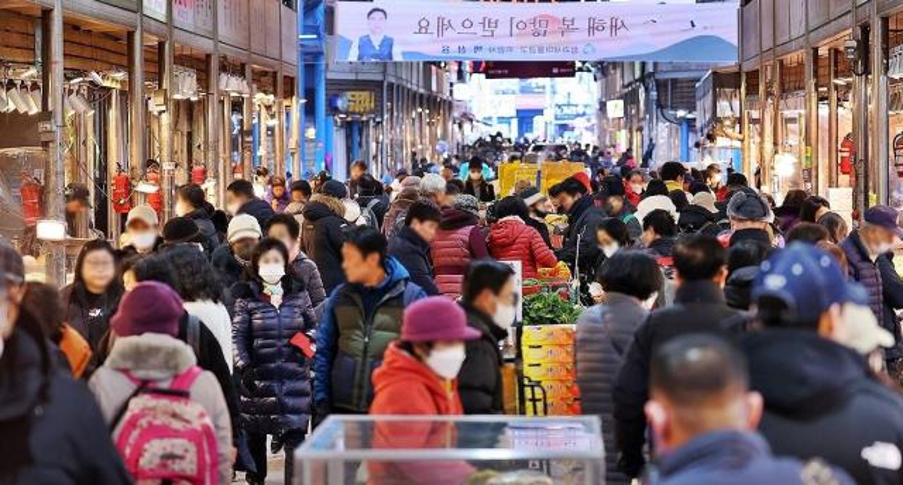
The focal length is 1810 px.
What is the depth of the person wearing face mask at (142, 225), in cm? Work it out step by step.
Edge pixels: (139, 203), (139, 253)
True span ≈ 30.6 cm
Span in the image = 253 − 203 = 50 px
Depth = focal length × true span / span in the image = 1810 × 30.6 / 50 = 1107.7 cm
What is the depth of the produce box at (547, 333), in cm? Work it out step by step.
Edge pixels: (521, 336), (574, 334)
True span ≈ 28.7 cm
Span in the image = √((574 − 521)² + (336 − 334)²) = 53 px
Depth = focal length × true span / span in the image = 1810 × 28.7 / 53 = 980.1 cm
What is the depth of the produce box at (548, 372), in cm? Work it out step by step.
Edge pixels: (522, 372), (575, 372)
True span ≈ 27.8 cm
Span in the image = 575 − 522 = 53 px
Depth = focal length × true span / span in the image = 1810 × 27.8 / 53 = 949.4 cm
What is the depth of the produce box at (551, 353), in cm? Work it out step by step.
Edge pixels: (521, 354), (574, 353)
True span ≈ 27.9 cm
Span in the image = √((574 − 521)² + (354 − 353)²) = 53 px
Depth = focal length × true span / span in the image = 1810 × 27.9 / 53 = 952.8 cm
